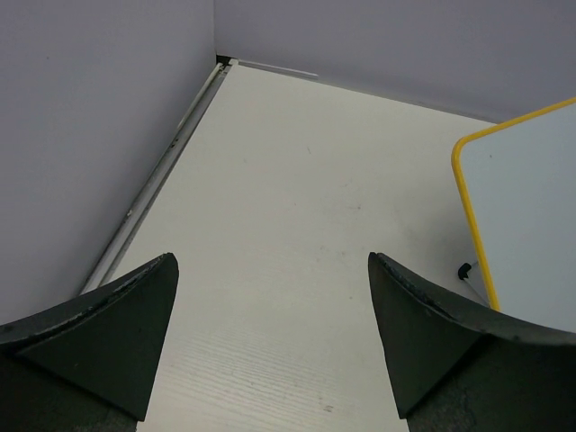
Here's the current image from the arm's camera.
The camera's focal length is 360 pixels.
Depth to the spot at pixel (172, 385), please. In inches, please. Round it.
14

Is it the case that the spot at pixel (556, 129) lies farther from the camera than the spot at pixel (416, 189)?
No

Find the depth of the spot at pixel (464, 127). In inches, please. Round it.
26

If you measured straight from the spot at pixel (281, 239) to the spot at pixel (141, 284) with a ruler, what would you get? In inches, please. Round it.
14

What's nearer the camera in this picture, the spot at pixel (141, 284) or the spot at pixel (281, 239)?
spot at pixel (141, 284)

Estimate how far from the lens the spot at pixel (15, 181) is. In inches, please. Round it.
13

